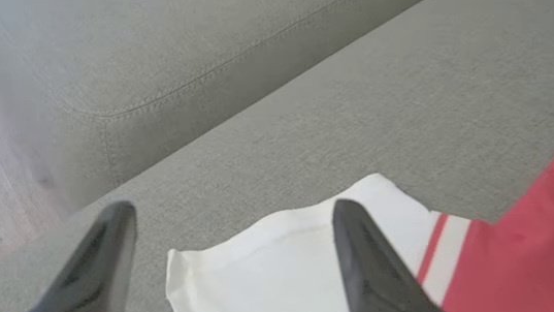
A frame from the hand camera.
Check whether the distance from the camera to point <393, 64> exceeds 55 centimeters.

no

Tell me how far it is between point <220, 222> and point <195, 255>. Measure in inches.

They're about 1.1 inches apart.

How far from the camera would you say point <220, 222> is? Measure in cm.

28.4 centimeters from the camera.

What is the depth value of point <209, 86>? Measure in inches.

Depth: 19.5 inches.

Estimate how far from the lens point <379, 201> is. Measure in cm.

About 25.7 centimeters.

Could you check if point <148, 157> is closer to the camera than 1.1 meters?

yes

